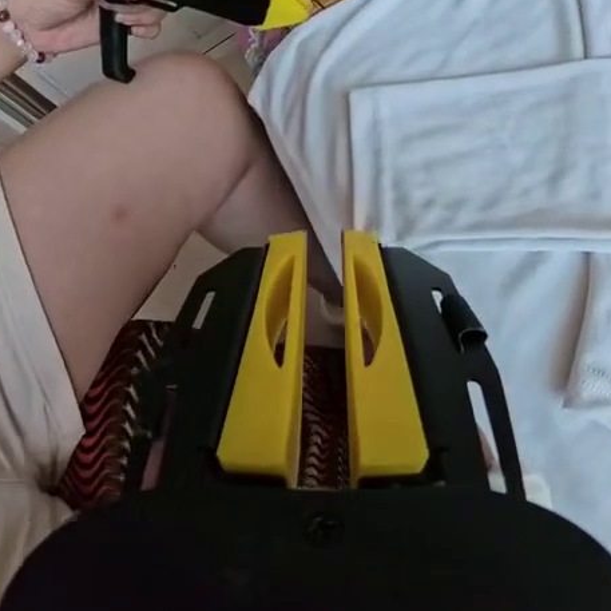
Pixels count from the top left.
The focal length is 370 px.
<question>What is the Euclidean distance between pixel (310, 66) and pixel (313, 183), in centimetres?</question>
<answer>9.5 cm.</answer>
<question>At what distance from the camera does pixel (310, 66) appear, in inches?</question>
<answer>9.7 in.</answer>
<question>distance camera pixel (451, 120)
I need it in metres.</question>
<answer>0.193 m.</answer>
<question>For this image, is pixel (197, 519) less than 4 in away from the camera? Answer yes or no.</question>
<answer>Yes.</answer>
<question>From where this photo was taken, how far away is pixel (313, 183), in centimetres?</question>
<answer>25.4 cm.</answer>
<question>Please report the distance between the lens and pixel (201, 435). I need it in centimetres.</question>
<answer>6.7 cm.</answer>
